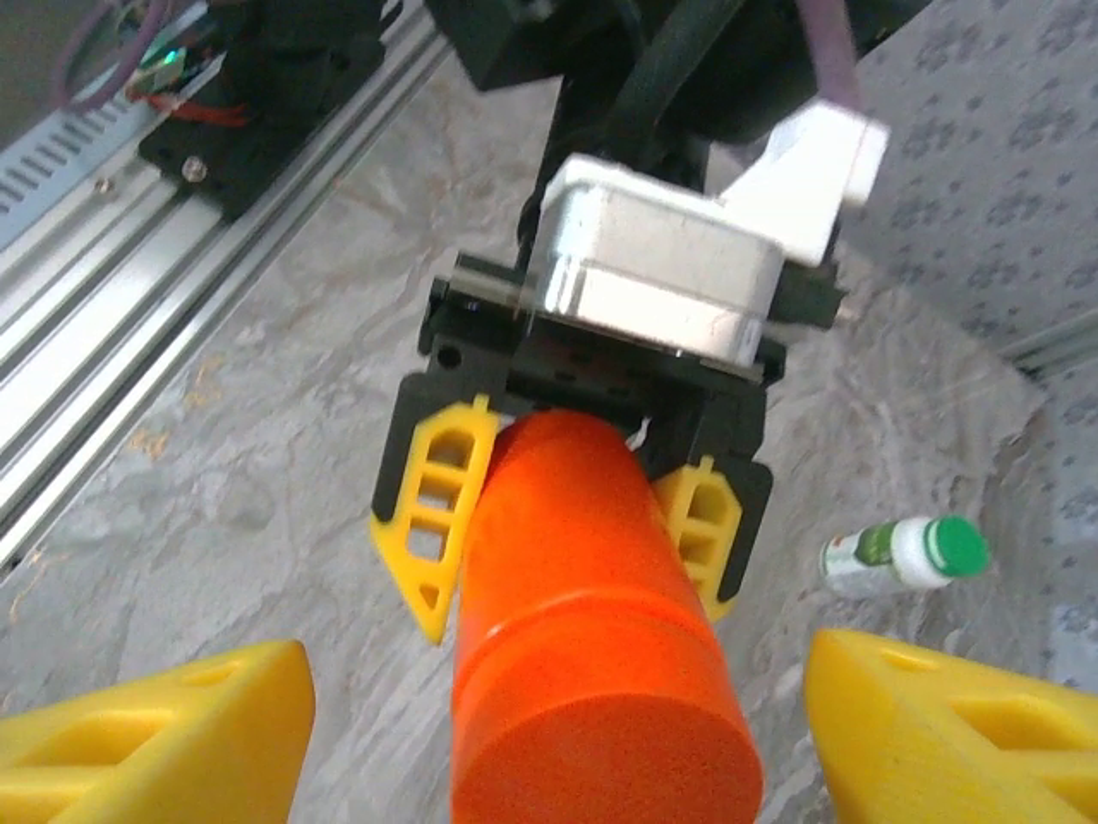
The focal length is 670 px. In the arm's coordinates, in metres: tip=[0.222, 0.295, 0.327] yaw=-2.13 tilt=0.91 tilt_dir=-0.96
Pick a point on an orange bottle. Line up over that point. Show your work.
Orange bottle: at (592, 636)
Going straight down, the gripper lands at: (525, 668)
Gap right in the picture ~ 0.011 m
Gap up in the picture ~ 0.005 m
Picture right, in the arm's axes = (cos(yaw), sin(yaw)) = (cos(-2.13), sin(-2.13)) = (-0.531, -0.848)
Picture up, in the arm's axes = (-sin(yaw), cos(yaw)) = (0.848, -0.531)
Move = gap right * picture right + gap up * picture up = 0.011 * (-0.531, -0.848) + 0.005 * (0.848, -0.531) = (-0.002, -0.012) m
Target = tip + move = (0.222, 0.295) + (-0.002, -0.012) = (0.220, 0.283) m
Distance to move = sqrt((-0.002)**2 + (-0.012)**2) = 0.012 m
Lined up to begin with (within 0.02 m)? 0.012 < 0.02, so yes
